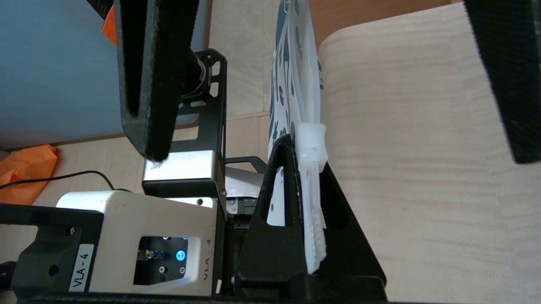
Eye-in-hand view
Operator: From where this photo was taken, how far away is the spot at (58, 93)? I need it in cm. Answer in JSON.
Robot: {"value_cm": 100.2}
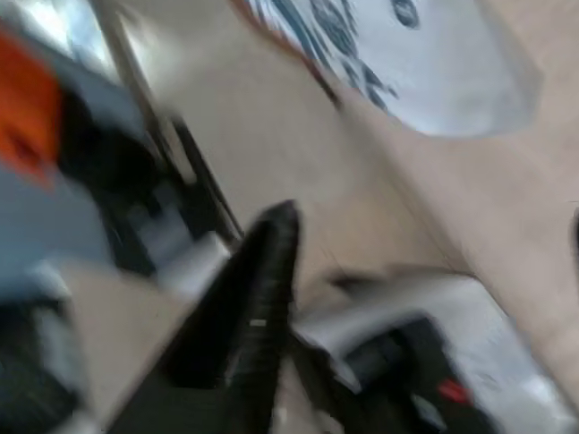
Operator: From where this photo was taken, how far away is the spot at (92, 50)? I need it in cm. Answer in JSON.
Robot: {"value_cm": 192.7}
